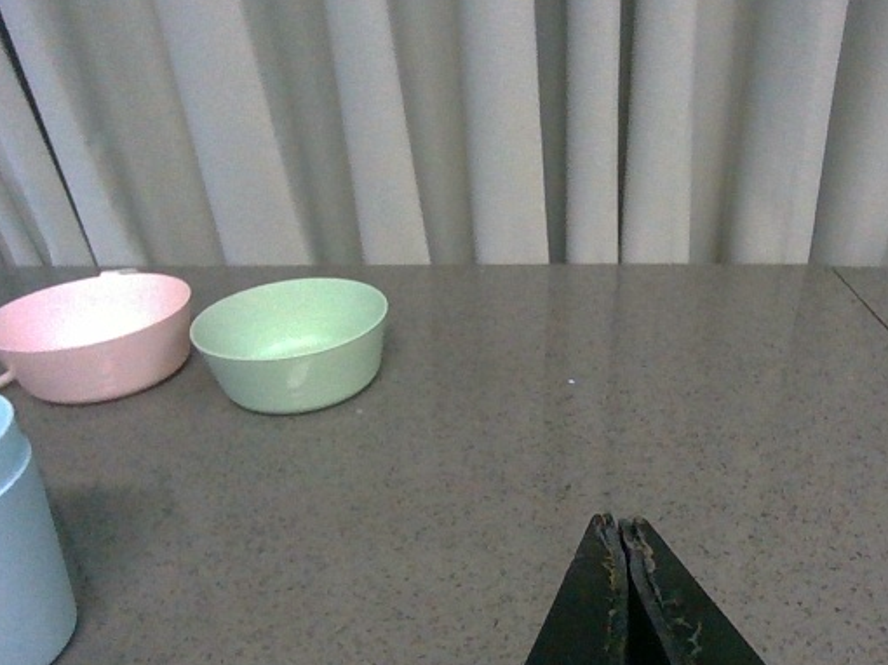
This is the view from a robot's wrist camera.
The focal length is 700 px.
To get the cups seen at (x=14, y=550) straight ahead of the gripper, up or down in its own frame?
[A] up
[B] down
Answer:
[B] down
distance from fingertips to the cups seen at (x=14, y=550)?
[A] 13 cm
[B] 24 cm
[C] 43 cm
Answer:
[B] 24 cm
